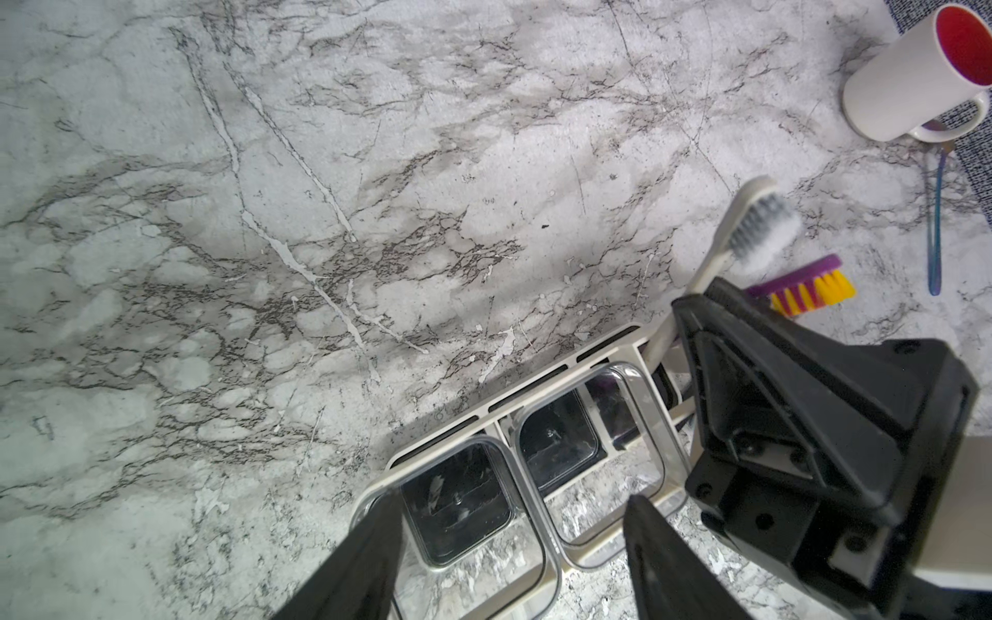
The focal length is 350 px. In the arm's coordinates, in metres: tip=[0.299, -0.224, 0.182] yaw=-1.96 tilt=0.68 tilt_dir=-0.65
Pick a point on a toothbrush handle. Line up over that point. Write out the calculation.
Toothbrush handle: at (714, 263)
Where the gripper would land: (460, 432)
Gap right in the picture ≈ 0.079 m
Gap up in the picture ≈ 0.073 m
Picture right, in the arm's axes = (cos(yaw), sin(yaw)) = (cos(-1.96), sin(-1.96)) = (-0.379, -0.925)
Picture up, in the arm's axes = (-sin(yaw), cos(yaw)) = (0.925, -0.379)
Move = gap right × picture right + gap up × picture up = 0.079 × (-0.379, -0.925) + 0.073 × (0.925, -0.379) = (0.038, -0.101) m
New position = tip + move = (0.299, -0.224) + (0.038, -0.101) = (0.337, -0.325) m
Distance to move = √(0.038² + (-0.101)²) = 0.108 m
Lined up to begin with (within 0.02 m)? 0.108 ≥ 0.02, so no
